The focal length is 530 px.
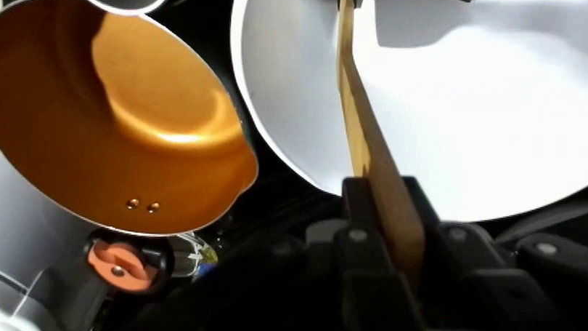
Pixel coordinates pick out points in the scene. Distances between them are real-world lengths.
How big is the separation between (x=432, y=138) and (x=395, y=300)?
363 mm

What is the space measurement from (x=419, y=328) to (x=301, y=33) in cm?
34.9

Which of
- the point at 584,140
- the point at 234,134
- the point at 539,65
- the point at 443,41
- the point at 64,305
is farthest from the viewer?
the point at 64,305

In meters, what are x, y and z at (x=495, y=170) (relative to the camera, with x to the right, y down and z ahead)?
(0.154, 0.004, 0.413)

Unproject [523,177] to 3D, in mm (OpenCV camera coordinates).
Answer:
(170, 9, 401)

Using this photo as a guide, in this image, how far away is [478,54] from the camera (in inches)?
17.24

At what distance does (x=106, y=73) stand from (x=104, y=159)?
0.285 feet

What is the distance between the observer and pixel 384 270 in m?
0.111

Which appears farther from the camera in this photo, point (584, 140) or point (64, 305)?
point (64, 305)

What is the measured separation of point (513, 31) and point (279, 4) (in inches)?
7.44

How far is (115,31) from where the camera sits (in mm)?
496

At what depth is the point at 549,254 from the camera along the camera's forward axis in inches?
4.71

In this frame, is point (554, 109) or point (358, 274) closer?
point (358, 274)

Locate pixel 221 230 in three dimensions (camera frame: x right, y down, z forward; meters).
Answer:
(-0.094, 0.083, 0.689)

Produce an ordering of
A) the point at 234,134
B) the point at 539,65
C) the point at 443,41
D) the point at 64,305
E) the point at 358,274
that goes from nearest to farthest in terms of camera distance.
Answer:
the point at 358,274 → the point at 539,65 → the point at 443,41 → the point at 234,134 → the point at 64,305

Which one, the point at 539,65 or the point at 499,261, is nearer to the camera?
the point at 499,261

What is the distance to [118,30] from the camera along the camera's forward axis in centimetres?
49.5

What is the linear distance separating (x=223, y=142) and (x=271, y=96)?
166 mm

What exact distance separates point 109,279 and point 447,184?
316 mm

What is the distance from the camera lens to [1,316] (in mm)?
530

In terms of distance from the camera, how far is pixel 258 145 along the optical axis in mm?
400

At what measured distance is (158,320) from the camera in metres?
0.098

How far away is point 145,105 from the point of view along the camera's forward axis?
1.797 ft
